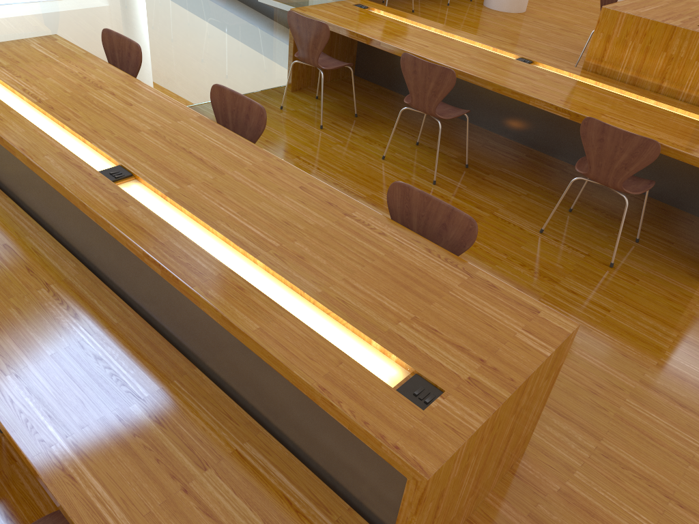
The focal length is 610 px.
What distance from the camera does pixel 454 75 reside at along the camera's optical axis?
331cm

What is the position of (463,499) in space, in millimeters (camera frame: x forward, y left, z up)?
(1699, -319, -666)

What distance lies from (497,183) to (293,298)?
2.36 metres

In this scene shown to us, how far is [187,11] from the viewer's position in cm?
390

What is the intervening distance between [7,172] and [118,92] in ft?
2.04

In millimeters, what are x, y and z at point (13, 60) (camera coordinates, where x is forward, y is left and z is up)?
(3012, 1673, 1004)

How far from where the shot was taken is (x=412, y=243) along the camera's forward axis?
2.04 metres

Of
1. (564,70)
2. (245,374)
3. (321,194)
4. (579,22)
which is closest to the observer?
(245,374)

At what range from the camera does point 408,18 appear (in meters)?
4.44

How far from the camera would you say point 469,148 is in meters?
4.16

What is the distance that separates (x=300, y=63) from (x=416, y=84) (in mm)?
1416

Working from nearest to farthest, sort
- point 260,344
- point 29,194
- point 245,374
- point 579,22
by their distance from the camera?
point 260,344 < point 245,374 < point 29,194 < point 579,22

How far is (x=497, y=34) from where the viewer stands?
5226mm

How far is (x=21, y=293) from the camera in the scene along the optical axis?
2.11 metres

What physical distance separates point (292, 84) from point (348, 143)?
3.10 feet

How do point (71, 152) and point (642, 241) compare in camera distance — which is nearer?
point (71, 152)

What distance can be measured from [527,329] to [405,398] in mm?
476

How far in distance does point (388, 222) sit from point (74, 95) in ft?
5.34

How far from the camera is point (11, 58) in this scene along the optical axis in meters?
3.03

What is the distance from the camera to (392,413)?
1442 millimetres

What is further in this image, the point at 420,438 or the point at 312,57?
the point at 312,57

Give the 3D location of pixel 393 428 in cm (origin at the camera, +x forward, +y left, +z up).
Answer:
(141, -10, -39)
